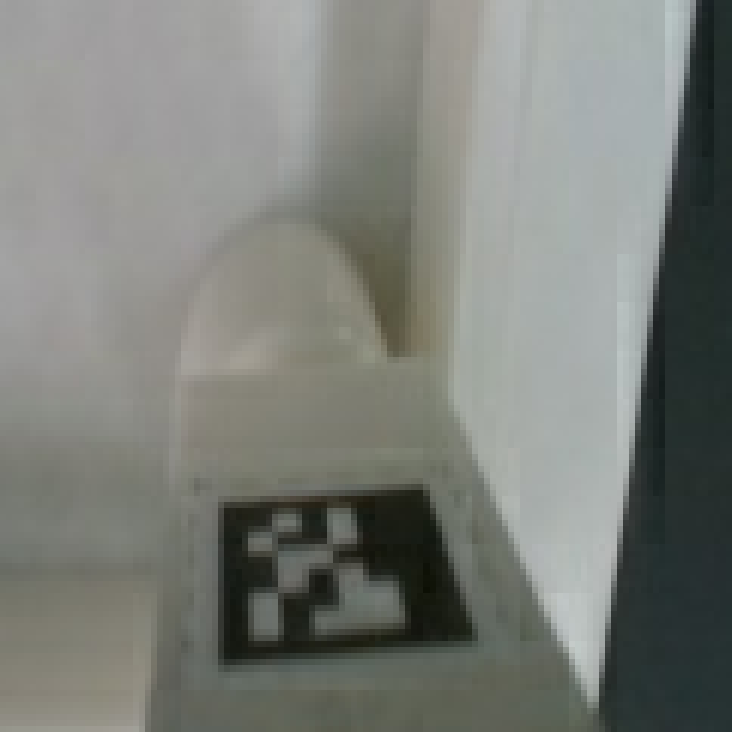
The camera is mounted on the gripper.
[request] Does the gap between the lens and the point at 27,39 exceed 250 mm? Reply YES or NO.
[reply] NO
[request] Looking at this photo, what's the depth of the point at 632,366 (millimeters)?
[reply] 134 mm
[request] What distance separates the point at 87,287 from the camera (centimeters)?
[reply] 14.1 cm
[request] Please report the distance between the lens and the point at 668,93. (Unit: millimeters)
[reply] 126 mm
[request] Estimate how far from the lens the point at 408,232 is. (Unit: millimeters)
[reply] 149 mm
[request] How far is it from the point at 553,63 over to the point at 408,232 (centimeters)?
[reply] 3.3 cm
